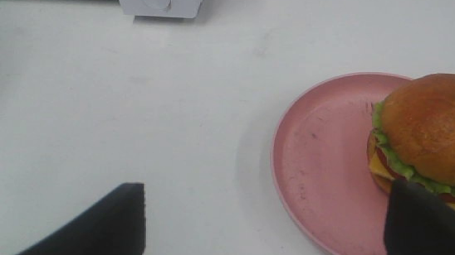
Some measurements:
Prompt: Locate the burger and estimate the distance from the camera (millimeters).
Response: [447, 138], 296 mm

Prompt: How far is the pink plate located at [328, 161] from me, looking through this camera?
Response: I'd say 397 mm.

